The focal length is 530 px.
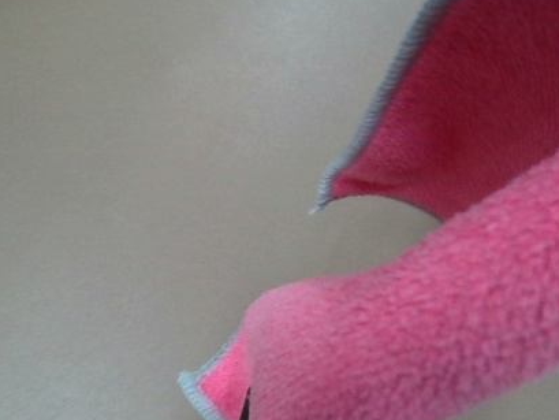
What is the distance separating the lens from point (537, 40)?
0.133 metres

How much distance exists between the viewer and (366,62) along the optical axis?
449 mm

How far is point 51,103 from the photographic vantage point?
0.371 m

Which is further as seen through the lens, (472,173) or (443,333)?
(472,173)

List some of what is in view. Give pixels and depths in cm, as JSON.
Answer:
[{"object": "towel", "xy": [521, 296], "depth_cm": 9.0}]

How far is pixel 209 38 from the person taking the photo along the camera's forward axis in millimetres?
424

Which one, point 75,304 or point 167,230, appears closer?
point 75,304

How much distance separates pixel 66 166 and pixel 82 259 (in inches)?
2.61

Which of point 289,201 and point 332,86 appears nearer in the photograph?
point 289,201

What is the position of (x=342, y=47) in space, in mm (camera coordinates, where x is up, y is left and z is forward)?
(138, -54, 450)

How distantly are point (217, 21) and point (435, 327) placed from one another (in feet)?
1.270

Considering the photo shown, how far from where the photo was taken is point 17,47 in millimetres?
384

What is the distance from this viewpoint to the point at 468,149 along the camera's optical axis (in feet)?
0.614

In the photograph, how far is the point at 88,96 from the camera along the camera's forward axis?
0.379m

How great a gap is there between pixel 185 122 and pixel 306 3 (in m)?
0.168

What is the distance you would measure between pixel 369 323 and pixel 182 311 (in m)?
0.236

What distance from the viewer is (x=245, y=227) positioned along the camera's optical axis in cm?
36.0

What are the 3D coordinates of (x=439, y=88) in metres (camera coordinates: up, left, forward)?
(0.038, -0.050, 0.164)
